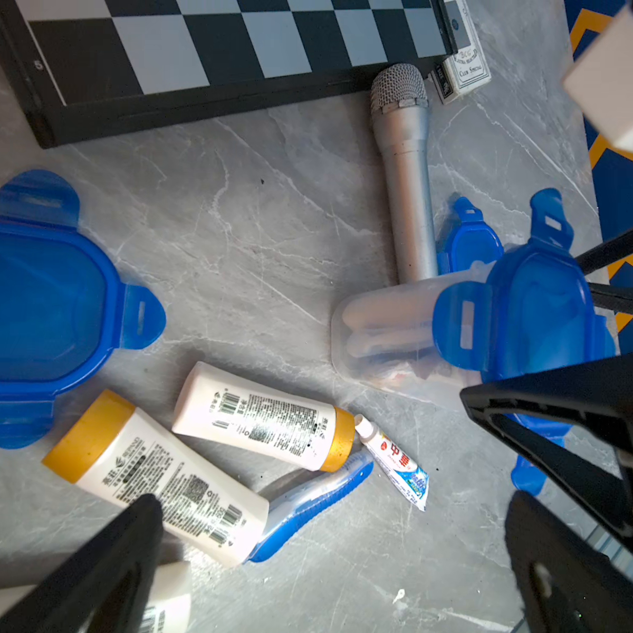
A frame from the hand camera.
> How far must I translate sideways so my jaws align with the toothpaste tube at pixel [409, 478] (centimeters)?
Maybe 6.0 cm right.
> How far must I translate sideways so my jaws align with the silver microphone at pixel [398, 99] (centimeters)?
Maybe 4.7 cm right.
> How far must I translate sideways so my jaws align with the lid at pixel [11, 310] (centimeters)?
Maybe 15.8 cm left.
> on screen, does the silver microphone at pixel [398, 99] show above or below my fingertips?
The silver microphone at pixel [398, 99] appears above the fingertips in the picture.
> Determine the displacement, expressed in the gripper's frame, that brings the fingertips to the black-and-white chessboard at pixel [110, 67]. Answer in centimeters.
It's 11.1 cm left, 11.0 cm up and 14.4 cm forward.
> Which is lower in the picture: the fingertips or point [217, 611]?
Point [217, 611] is lower in the picture.
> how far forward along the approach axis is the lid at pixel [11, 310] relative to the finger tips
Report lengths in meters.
0.092 m forward.
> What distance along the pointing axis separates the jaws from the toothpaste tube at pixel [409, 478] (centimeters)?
14.1 cm ahead.
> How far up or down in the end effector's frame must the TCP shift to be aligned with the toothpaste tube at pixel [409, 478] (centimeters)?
For the arm to point straight at the toothpaste tube at pixel [409, 478], its up/down shift in the tool frame is 16.0 cm down.
